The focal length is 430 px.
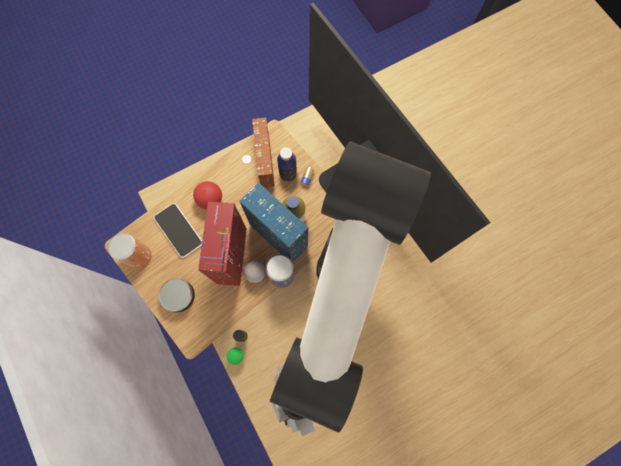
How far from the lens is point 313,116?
4.130 ft

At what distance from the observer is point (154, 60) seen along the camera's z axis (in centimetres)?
230.4

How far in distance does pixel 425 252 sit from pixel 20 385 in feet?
2.984

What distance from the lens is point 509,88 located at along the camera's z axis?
1291 millimetres

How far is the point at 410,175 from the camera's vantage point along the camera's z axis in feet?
1.581

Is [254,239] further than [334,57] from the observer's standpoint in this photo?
Yes

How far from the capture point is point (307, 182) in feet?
3.861

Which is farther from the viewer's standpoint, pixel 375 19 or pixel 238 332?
pixel 375 19

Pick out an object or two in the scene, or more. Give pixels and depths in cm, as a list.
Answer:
- box (263, 152): 113.0 cm
- monitor (385, 133): 85.1 cm
- can (280, 270): 101.3 cm

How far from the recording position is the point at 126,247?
1.023m

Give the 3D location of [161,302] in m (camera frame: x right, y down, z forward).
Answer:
(-0.376, 0.176, 1.076)

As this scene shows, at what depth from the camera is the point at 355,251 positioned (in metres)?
0.507

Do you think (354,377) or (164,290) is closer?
(354,377)

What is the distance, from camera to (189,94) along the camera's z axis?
2253 millimetres

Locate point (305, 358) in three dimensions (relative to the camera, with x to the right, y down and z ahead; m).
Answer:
(-0.007, 0.167, 0.565)

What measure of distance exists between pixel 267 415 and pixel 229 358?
6.67 inches

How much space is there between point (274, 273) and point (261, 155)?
326 mm

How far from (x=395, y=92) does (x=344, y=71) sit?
47.8cm
